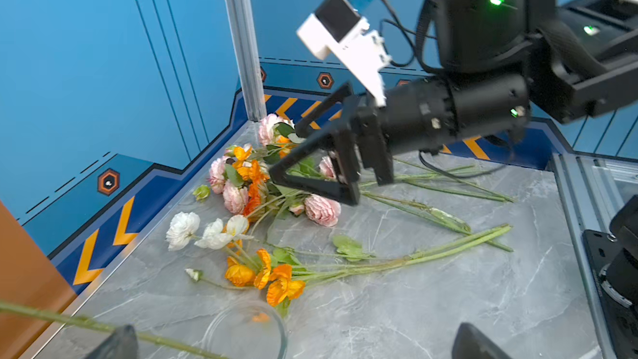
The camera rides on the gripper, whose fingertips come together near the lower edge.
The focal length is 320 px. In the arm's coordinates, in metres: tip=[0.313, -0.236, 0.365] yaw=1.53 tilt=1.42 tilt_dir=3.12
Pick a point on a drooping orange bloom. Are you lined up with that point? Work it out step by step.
Drooping orange bloom: at (239, 275)
Where the gripper would land if lowered straight down: below the picture
Error right in the picture ≈ -0.120 m
Error up in the picture ≈ 0.266 m
Picture right, in the arm's axes = (cos(yaw), sin(yaw)) = (cos(1.53), sin(1.53)) = (0.041, 0.999)
Picture up, in the arm's axes = (-sin(yaw), cos(yaw)) = (-0.999, 0.041)
Move = error right · picture right + error up · picture up = -0.120 · (0.041, 0.999) + 0.266 · (-0.999, 0.041) = (-0.271, -0.109) m
New position = tip + move = (0.313, -0.236) + (-0.271, -0.109) = (0.042, -0.345) m
Length of the move = √((-0.271)² + (-0.109)²) = 0.292 m
Lined up (within 0.02 m)? 0.292 ≥ 0.02, so no
